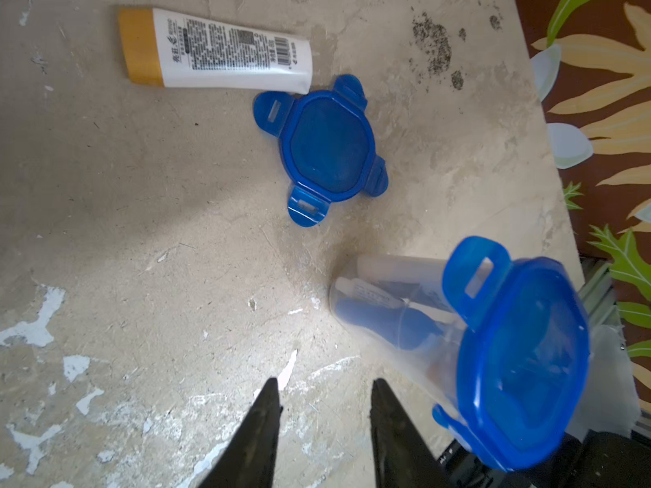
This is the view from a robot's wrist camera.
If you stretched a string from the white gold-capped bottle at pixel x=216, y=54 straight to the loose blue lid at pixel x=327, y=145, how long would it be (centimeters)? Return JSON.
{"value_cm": 9.7}
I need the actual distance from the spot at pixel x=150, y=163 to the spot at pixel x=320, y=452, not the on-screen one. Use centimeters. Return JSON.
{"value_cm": 25.8}
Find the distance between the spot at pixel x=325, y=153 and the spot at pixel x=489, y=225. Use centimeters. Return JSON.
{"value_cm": 22.2}
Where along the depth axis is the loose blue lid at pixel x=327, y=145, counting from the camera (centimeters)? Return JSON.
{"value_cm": 22.8}
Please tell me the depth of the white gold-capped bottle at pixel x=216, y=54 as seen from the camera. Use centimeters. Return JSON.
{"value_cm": 17.4}
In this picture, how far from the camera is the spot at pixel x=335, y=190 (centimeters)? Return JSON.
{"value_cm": 23.2}
